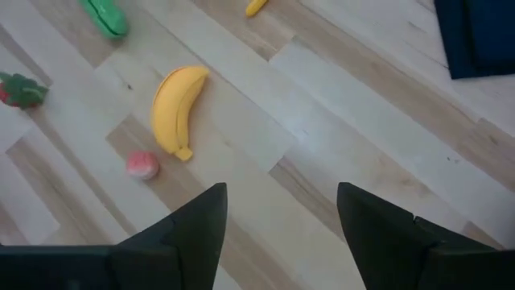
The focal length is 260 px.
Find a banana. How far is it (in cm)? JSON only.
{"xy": [181, 85], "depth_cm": 24.9}
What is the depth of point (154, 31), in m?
0.302
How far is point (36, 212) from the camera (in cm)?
26.3
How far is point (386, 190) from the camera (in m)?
0.237
